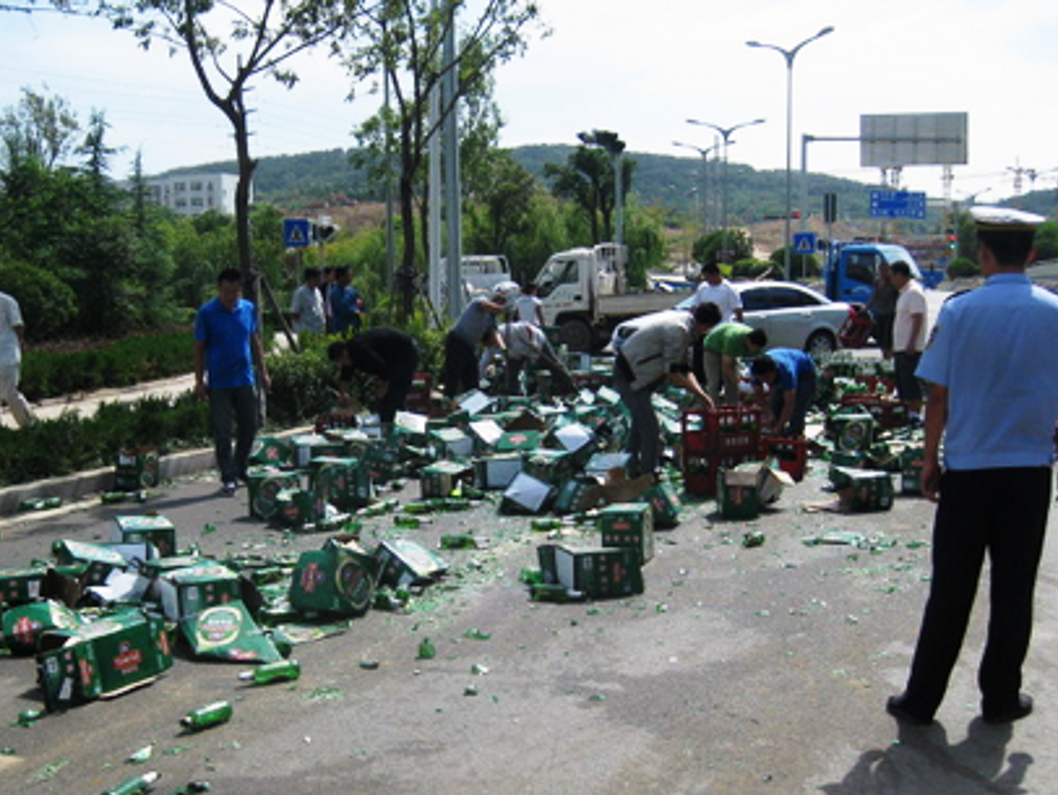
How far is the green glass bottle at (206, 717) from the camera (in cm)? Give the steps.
Endpoints: (180, 726), (232, 708)
True span: about 22.1 cm
Span in the image = sqrt((232 - 180)^2 + (726 - 708)^2) = 55 px
Focal length: about 1400 px
Depth = focal length * true span / span in the image = 1400 * 22.1 / 55 = 562.5 cm
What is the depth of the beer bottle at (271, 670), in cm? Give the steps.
Endpoints: (241, 677), (300, 666)
True span: about 27.2 cm
Span in the image = sqrt((300 - 241)^2 + (677 - 666)^2) = 60 px
Depth = focal length * true span / span in the image = 1400 * 27.2 / 60 = 634.7 cm
